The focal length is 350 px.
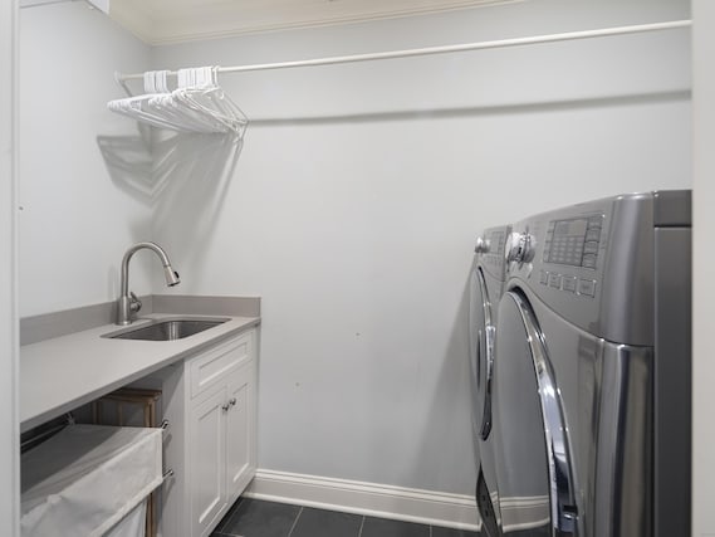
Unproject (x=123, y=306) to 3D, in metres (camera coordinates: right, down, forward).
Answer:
(-1.20, 0.19, 1.71)

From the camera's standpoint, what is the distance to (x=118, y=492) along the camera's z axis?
1.00 meters

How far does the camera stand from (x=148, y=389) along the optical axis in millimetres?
1263

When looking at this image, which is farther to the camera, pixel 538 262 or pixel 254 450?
pixel 254 450

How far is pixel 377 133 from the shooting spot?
1.78m

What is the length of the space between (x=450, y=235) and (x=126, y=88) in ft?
6.19

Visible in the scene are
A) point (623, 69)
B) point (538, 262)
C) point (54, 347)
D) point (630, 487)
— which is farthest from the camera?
point (623, 69)

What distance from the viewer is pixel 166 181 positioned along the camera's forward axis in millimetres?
1975

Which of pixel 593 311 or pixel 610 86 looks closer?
pixel 593 311

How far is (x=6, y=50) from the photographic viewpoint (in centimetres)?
48

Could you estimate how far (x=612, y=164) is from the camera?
1.64 meters

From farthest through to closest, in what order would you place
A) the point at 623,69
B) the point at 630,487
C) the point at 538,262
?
the point at 623,69
the point at 538,262
the point at 630,487

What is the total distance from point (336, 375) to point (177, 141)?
1.60m

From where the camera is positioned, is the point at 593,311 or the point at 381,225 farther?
the point at 381,225

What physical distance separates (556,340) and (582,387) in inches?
3.2

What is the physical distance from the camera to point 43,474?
91 cm

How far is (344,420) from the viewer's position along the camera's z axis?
184 cm

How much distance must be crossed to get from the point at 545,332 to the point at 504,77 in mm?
1626

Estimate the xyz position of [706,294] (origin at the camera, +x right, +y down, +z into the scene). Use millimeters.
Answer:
(296, 22, 308)

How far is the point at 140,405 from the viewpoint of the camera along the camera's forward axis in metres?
1.22

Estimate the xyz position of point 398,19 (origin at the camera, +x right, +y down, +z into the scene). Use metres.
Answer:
(0.20, -1.26, 1.75)

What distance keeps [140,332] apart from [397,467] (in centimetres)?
149

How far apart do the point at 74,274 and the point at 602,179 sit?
2.48 meters
